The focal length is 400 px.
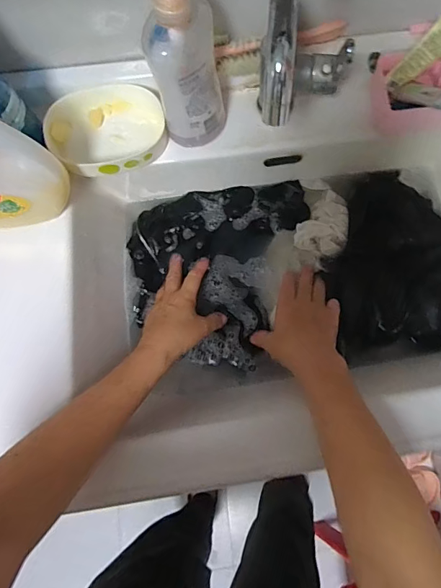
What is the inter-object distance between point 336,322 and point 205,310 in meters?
0.176

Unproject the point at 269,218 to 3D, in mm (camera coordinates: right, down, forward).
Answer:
(74, -111, 570)

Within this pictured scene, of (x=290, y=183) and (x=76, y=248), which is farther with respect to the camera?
(x=290, y=183)

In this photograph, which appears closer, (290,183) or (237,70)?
(237,70)

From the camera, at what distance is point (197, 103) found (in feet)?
1.398

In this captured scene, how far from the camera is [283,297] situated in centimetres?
49.8

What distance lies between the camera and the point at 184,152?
51.4 cm

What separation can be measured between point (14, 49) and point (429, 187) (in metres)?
0.576

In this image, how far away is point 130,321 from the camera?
567 mm

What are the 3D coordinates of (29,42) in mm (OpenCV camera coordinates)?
(-225, -303, 477)

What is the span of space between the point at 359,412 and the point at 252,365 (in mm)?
184

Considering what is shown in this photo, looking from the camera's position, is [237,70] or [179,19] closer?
[179,19]

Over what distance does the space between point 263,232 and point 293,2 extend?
1.009 feet

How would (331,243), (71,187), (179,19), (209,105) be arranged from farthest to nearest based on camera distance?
(331,243) > (71,187) > (209,105) > (179,19)

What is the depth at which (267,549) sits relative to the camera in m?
0.693

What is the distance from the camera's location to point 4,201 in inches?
17.07

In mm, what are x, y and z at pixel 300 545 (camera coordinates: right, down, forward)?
(128, 381, 662)

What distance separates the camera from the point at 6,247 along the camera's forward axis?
50.4 centimetres

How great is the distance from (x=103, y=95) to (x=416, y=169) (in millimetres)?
454

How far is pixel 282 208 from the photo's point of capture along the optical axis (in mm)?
572

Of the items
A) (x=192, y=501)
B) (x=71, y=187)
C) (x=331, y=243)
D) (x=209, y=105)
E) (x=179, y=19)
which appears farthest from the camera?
(x=192, y=501)

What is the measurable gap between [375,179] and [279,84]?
1.024 ft

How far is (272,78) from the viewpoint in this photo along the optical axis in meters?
0.308
